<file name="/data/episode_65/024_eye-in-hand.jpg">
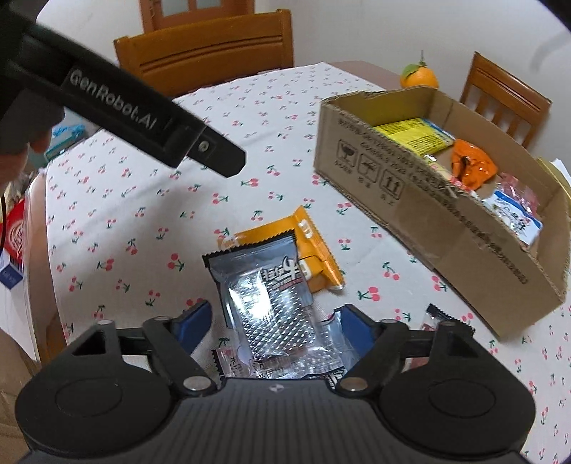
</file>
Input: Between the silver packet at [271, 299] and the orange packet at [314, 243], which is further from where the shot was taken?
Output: The orange packet is deeper.
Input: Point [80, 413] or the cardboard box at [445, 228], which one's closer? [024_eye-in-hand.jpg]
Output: The nearer one is point [80, 413].
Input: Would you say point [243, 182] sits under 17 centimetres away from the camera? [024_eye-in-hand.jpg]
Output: Nope.
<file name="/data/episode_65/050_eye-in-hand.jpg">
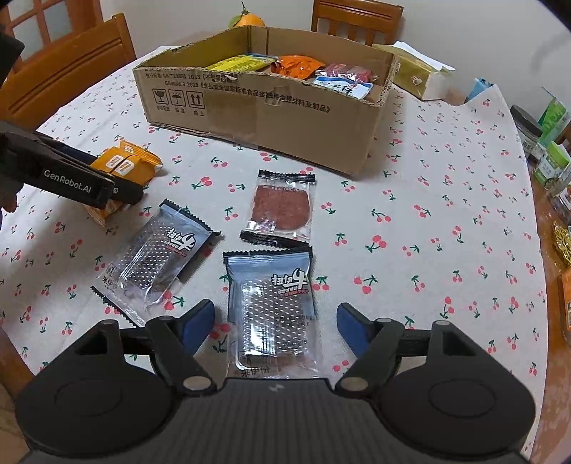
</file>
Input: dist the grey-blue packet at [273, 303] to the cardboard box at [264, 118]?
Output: Roughly 15.6 centimetres in a straight line.
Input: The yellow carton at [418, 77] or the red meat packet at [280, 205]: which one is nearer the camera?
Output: Going with the red meat packet.
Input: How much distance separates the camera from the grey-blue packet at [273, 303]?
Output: It's about 14.1 centimetres away.
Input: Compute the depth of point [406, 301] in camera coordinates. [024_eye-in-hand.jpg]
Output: About 18.2 centimetres from the camera.
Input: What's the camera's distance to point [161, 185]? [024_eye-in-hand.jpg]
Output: 25.1 centimetres or so.
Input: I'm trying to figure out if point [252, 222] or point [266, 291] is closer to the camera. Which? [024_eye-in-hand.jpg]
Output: Point [266, 291] is closer to the camera.
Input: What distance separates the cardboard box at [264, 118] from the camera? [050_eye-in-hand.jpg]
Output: Somewhere near 20.9 centimetres.
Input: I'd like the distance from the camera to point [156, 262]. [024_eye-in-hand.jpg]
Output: I'd estimate 19.8 centimetres.
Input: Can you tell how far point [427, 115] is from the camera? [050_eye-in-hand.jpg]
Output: It's 31.6 centimetres away.
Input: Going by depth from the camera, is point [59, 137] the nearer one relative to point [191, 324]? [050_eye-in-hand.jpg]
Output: Nope.
